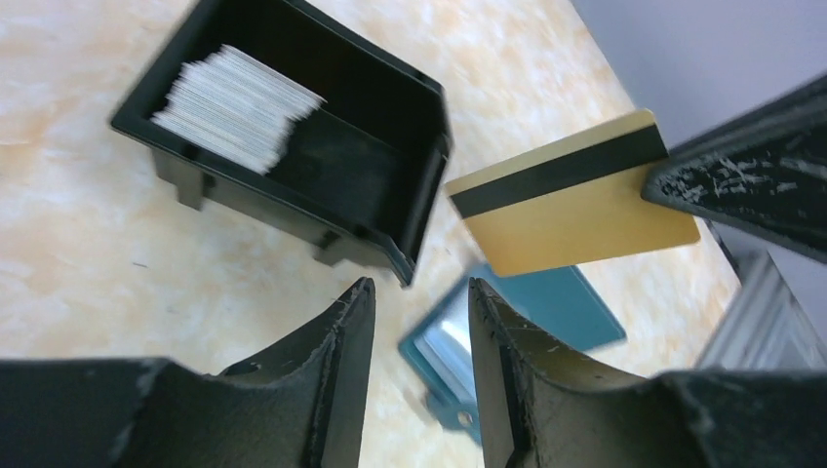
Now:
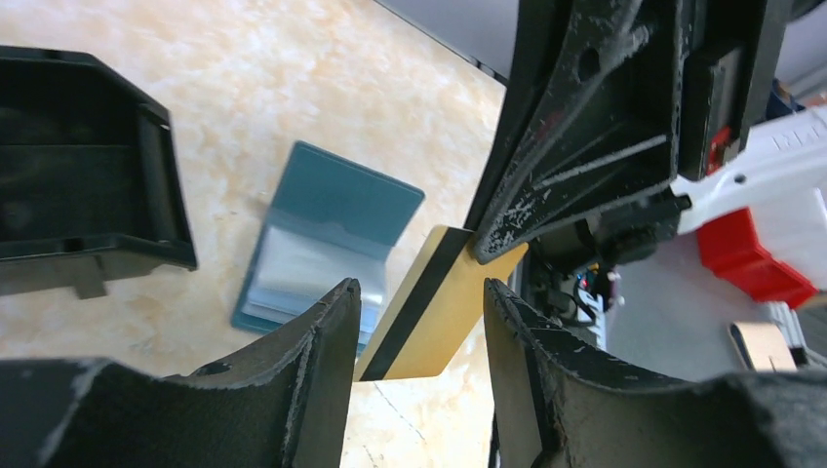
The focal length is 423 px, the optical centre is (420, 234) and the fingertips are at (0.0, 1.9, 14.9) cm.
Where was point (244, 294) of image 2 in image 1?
[422, 328]
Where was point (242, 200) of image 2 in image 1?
[459, 244]
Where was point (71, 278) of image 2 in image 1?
[318, 239]
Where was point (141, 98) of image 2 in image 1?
[446, 130]
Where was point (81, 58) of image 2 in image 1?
[433, 85]
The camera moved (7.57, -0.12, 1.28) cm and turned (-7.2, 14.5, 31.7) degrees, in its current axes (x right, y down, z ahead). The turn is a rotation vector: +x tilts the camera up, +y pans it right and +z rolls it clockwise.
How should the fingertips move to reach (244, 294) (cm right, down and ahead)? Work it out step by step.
Match in image 1: (422, 328)
Lens distortion: small
Without the rotation = (422, 328) rotated by (7.2, -14.5, -31.7) degrees = (355, 291)
Shift in x = 355 - 244 = 111 px
Pixels from centre = 355 - 420 = -65 px
Depth = (focal length * move right - pixels from centre * move ahead) / shift = (423 * 7.57 - (-65) * 1.28) / 111 = (3202.11 - (-83.2)) / 111 = 3285.31 / 111 = 29.6 cm
Right of the camera: about -12.4 cm
Down from the camera: about 4.3 cm
Offset = (right, down, depth) - fingertips = (-12.4, 4.3, 29.6) - (0.0, 1.9, 14.9) = (-12.4, 2.4, 14.7) cm
Between the fingers? no
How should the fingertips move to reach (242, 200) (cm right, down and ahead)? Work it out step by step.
Match in image 1: (459, 244)
Lens distortion: small
Without the rotation = (459, 244) rotated by (7.2, -14.5, -31.7) degrees = (341, 200)
Shift in x = 341 - 242 = 99 px
Pixels from centre = 341 - 420 = -79 px
Depth = (focal length * move right - pixels from centre * move ahead) / shift = (423 * 7.57 - (-79) * 1.28) / 99 = (3202.11 - (-101.12)) / 99 = 3303.23 / 99 = 33.4 cm
Right of the camera = (x - centre x) * depth / focal length = (242 - 420) * 33.4 / 423 = -14.1 cm
Down from the camera = (y - centre y) * depth / focal length = (200 - 234) * 33.4 / 423 = -2.7 cm
Offset = (right, down, depth) - fingertips = (-14.1, -2.7, 33.4) - (0.0, 1.9, 14.9) = (-14.1, -4.6, 18.5) cm
Between the fingers? no
